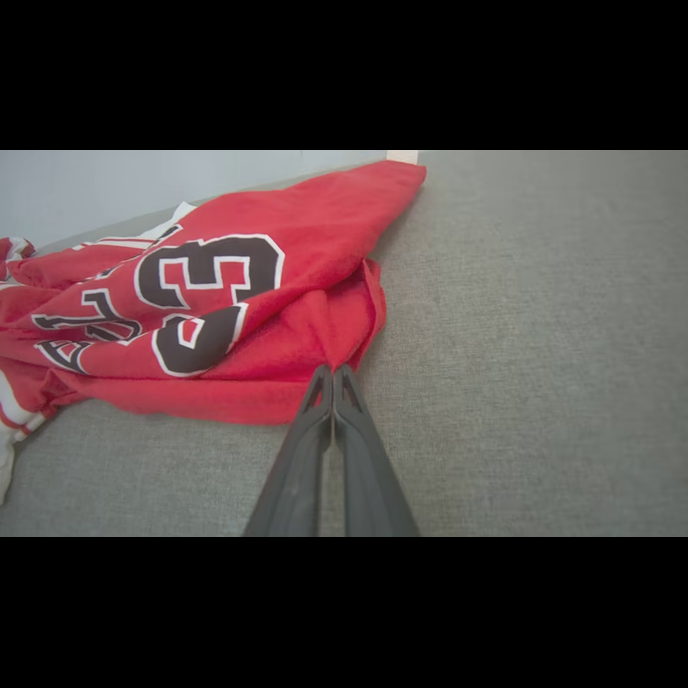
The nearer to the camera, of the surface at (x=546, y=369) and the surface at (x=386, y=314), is the surface at (x=546, y=369).
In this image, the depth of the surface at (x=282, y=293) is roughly 12.9 cm.
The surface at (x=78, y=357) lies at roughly 14.2 cm from the camera.
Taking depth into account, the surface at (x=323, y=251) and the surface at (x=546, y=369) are 11.9 cm apart.
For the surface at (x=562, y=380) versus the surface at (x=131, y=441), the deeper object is the surface at (x=131, y=441).
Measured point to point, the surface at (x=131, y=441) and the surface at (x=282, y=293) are 11.1 cm apart.
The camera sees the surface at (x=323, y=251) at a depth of 14.3 cm.
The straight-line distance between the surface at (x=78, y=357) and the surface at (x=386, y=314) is 17.4 cm.
